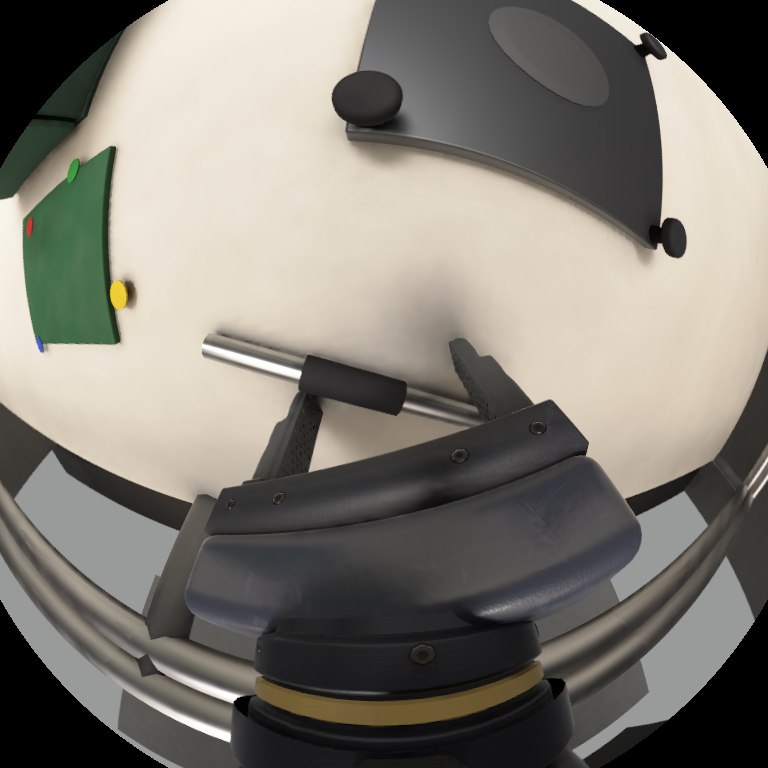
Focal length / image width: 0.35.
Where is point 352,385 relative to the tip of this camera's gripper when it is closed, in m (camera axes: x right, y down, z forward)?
(-0.016, 0.004, -0.011)

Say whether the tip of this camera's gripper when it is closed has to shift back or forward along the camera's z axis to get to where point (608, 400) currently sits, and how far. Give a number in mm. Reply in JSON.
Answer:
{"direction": "forward", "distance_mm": 25}

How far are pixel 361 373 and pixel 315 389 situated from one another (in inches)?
1.08

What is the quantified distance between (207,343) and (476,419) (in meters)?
0.17

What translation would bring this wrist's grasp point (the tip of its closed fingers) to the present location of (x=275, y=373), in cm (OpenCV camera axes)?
(-6.0, -0.3, -1.5)

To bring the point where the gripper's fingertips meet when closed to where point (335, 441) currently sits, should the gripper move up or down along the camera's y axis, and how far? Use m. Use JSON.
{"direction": "down", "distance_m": 0.045}

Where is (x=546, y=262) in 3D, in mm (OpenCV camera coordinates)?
(97, -73, 127)

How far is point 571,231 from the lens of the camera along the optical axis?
0.379ft

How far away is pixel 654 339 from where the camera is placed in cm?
15.1

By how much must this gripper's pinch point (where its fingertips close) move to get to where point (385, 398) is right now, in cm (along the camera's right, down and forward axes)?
(0.2, 1.1, -0.8)

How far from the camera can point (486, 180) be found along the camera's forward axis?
105 millimetres

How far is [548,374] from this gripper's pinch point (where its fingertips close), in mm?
120

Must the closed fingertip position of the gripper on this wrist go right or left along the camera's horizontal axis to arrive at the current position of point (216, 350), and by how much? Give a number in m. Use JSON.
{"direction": "left", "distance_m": 0.096}

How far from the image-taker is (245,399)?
167mm

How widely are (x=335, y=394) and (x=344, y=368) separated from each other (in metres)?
0.01

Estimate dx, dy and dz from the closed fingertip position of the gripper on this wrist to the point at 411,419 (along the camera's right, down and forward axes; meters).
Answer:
(0.020, 0.027, 0.023)

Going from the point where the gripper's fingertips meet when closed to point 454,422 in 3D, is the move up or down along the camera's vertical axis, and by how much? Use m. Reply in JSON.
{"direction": "down", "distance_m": 0.027}

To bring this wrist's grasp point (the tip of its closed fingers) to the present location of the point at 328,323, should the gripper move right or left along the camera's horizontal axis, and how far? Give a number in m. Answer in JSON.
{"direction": "left", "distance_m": 0.030}

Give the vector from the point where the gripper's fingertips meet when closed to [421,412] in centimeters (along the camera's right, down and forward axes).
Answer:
(2.4, 2.0, 0.1)

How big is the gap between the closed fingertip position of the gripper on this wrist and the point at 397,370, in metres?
0.01
